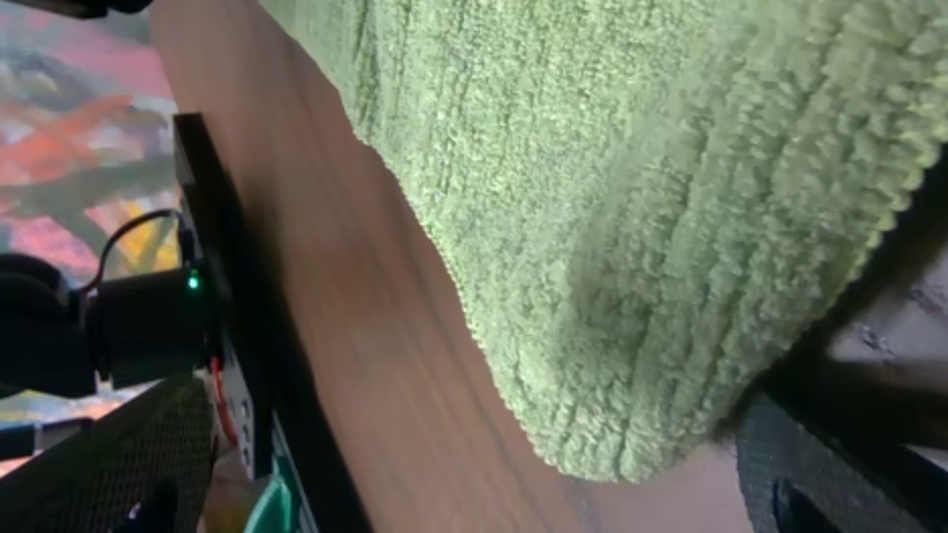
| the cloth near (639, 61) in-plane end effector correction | right 1.1 inches, up 1.8 inches |
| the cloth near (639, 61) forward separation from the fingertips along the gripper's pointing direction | 1.2 inches |
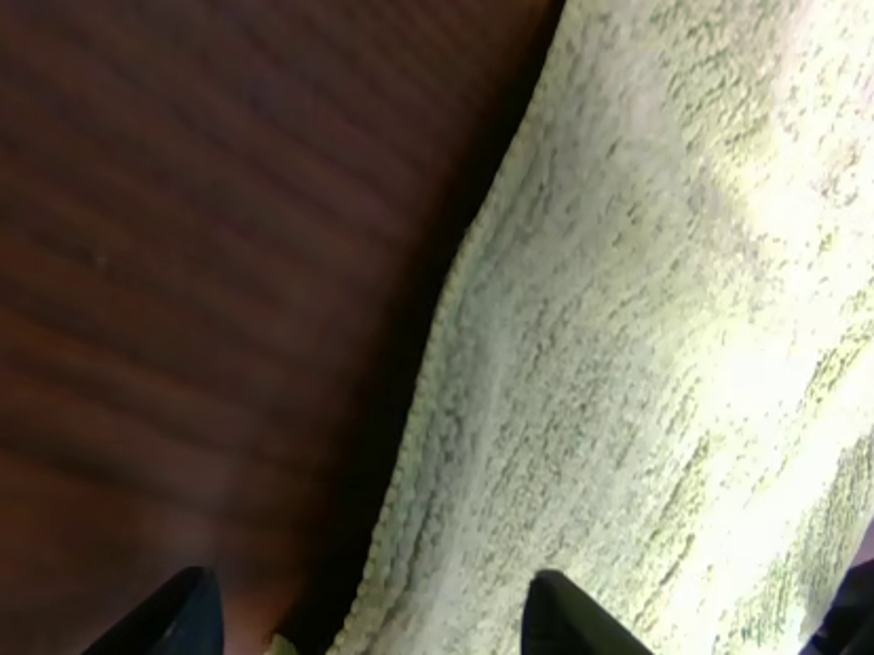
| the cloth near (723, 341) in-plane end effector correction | right 3.5 inches, up 0.1 inches |
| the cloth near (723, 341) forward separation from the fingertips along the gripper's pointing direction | 3.3 inches |
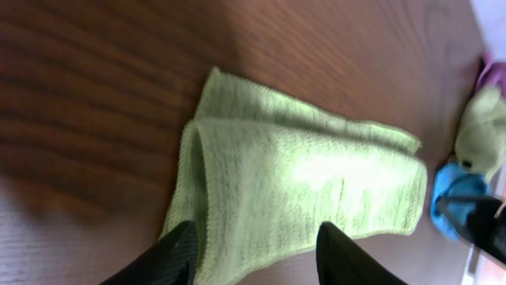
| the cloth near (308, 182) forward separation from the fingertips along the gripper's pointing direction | 3.5 inches |
